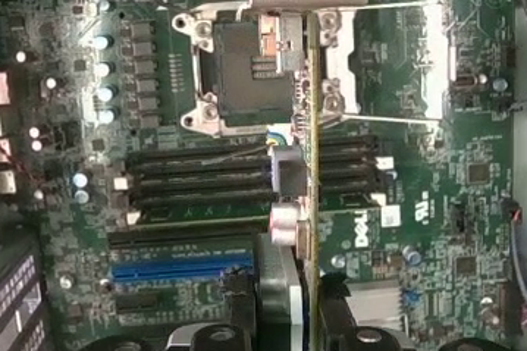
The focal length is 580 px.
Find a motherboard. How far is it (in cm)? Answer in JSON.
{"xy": [153, 128], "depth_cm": 33.3}
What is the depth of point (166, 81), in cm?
32.9
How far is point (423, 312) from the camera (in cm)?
35.9
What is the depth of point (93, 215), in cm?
34.2
